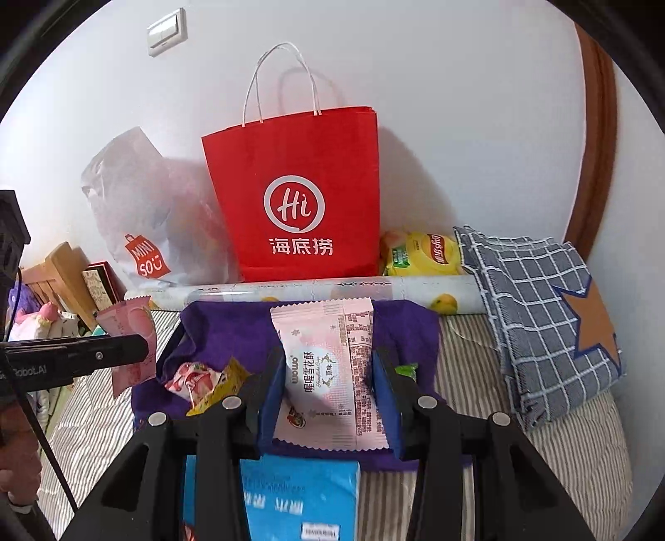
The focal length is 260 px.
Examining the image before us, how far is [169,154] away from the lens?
14.71 inches

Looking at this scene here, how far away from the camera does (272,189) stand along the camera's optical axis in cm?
31.1

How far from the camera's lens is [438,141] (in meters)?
0.334

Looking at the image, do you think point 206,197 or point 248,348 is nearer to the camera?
point 248,348

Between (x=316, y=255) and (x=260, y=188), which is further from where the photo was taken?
(x=316, y=255)

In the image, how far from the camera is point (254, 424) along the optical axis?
0.233 feet

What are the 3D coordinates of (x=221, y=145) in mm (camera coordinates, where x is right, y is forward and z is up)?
(-138, 272, 185)

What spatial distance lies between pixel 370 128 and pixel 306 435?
11.08 inches

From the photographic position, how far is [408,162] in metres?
0.366

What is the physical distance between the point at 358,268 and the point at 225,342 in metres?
0.222

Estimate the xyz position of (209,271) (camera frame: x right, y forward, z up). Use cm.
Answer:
(-20.4, 40.4, 3.1)

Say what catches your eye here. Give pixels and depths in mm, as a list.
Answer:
- yellow drink pack (428, 253): 400 mm
- red paper bag (299, 195): 313 mm
- blue tissue pack (299, 495): 141 mm
- yellow pointy bag (220, 388): 223 mm
- folded blue checked cloth (540, 308): 276 mm

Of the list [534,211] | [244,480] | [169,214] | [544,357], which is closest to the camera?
[244,480]

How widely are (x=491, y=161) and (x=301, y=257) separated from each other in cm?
36.6

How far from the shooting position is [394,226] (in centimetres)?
44.2

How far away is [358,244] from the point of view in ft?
1.136

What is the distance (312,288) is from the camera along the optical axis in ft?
1.154

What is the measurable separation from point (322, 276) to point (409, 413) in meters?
0.324
